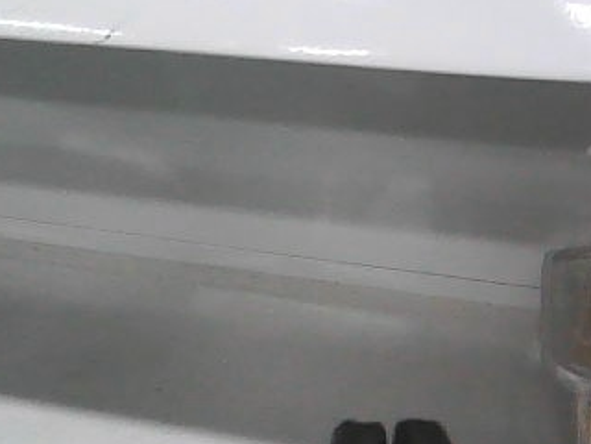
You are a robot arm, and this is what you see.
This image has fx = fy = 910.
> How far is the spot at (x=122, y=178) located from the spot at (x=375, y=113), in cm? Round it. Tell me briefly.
Best guess: 23 cm.
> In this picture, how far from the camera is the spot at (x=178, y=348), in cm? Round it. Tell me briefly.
Estimated at 65 cm.
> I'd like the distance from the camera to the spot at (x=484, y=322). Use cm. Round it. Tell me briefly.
Roughly 65 cm.
